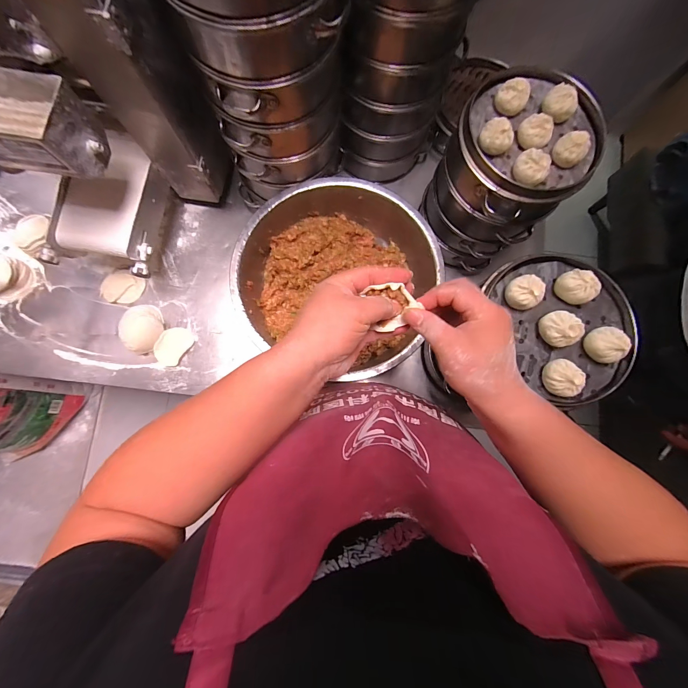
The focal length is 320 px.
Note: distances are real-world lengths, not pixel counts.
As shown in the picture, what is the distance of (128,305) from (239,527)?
595mm

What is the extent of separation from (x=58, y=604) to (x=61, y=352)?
0.586 meters

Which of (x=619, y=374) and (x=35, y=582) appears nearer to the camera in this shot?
(x=35, y=582)

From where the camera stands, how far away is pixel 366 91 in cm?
52.0

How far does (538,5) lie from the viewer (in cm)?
67.0

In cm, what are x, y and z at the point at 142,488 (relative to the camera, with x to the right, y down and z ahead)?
(-16.5, 11.9, 26.0)

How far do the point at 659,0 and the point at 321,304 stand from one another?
89.5cm

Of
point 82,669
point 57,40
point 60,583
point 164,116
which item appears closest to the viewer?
point 82,669

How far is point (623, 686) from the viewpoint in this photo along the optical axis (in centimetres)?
14.0

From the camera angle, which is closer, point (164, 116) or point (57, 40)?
point (57, 40)

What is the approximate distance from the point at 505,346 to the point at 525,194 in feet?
1.023

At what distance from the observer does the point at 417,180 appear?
0.706 meters

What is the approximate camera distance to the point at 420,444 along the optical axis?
29.3cm

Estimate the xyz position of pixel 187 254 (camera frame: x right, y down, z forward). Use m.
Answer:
(-0.322, -0.183, 0.653)

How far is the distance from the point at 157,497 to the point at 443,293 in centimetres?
29.9

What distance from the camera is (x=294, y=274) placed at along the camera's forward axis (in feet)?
1.923

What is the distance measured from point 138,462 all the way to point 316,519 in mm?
171

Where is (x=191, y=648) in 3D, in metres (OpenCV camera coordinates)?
(-0.068, 0.136, 0.142)

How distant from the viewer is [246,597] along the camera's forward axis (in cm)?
16.0

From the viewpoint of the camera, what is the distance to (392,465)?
19.4 centimetres

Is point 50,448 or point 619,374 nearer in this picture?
point 619,374

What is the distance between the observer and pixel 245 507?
22.0 cm

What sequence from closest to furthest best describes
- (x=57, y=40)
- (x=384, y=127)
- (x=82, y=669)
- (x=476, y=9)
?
1. (x=82, y=669)
2. (x=57, y=40)
3. (x=384, y=127)
4. (x=476, y=9)
